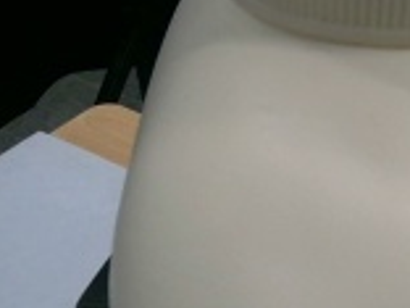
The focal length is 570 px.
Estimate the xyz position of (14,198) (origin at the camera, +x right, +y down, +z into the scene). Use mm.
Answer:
(-149, 37, 484)

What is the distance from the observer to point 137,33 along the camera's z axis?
1.538 metres

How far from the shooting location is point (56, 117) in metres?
1.667

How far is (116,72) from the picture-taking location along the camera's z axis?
157.5cm

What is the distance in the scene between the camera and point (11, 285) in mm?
410

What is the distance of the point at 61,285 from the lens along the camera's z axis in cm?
40.6

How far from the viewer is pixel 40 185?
1.622 ft

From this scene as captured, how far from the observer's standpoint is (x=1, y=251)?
0.439 m

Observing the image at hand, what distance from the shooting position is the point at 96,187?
483 mm

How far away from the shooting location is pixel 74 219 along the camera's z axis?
456 mm
